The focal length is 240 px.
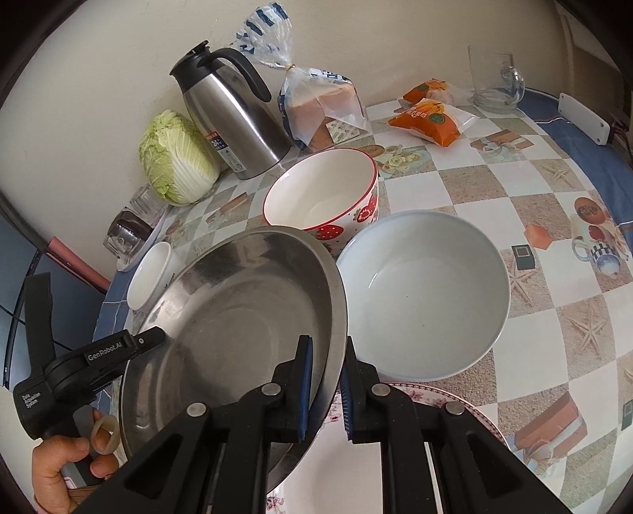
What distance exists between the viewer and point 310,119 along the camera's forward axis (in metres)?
0.292

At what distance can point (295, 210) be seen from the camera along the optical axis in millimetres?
261

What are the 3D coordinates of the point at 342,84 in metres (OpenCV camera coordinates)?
(0.030, -0.278, 0.265)

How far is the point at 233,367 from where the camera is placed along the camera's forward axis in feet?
0.543

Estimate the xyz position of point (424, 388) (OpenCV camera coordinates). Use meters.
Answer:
(0.062, 0.066, 0.125)

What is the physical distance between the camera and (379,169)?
278 mm

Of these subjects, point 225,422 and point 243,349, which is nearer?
point 225,422

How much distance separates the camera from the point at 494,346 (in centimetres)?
14.0

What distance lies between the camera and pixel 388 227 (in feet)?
0.550

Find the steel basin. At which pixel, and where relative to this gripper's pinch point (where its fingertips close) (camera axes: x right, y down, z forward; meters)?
(237, 316), offset (-0.069, -0.006, 0.059)

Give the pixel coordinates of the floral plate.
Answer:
(356, 469)

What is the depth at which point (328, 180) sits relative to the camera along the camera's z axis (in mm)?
261

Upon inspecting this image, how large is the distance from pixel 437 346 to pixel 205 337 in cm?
18.4

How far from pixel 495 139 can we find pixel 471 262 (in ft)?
0.783

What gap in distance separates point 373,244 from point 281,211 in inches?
4.34

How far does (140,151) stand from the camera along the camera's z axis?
1.088ft

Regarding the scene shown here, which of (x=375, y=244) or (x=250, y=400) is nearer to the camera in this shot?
(x=250, y=400)

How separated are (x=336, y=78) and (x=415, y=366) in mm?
390

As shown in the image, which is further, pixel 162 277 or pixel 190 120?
pixel 190 120
